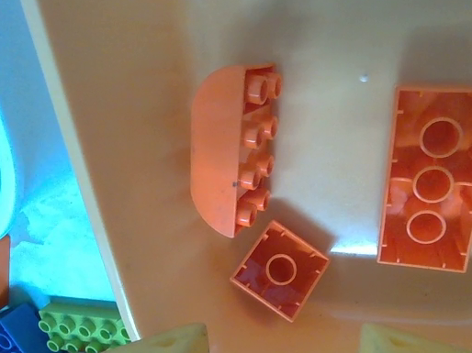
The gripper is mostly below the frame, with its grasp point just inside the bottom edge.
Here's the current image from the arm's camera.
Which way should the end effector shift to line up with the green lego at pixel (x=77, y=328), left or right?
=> left
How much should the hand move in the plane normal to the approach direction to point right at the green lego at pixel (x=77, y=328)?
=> left: 5.0 inches and down: 3.7 inches
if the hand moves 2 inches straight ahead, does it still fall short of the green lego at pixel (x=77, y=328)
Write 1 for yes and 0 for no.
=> 1
